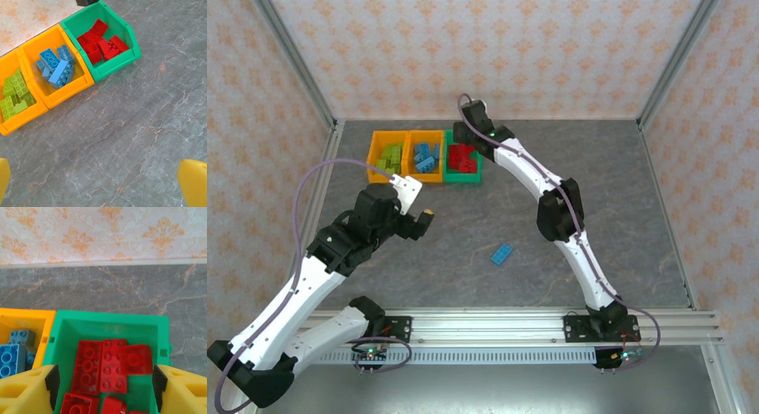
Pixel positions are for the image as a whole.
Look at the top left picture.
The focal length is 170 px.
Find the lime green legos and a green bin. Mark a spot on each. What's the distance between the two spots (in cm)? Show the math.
Lime green legos: pixel (15, 93), depth ≈ 43.7 cm
Green bin: pixel (117, 69), depth ≈ 38.1 cm
Offset across the image ≈ 26.0 cm
Depth offset = 43.7 − 38.1 = 5.6 cm
Distance = √(offset across the image² + depth offset²) = √(26.0² + 5.6²) = 26.6 cm
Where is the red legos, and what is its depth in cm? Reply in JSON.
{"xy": [99, 41], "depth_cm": 42.0}
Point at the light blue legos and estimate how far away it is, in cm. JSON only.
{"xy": [56, 67], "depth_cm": 40.3}
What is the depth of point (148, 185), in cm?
29.4
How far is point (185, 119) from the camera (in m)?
0.324
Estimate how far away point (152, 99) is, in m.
0.358
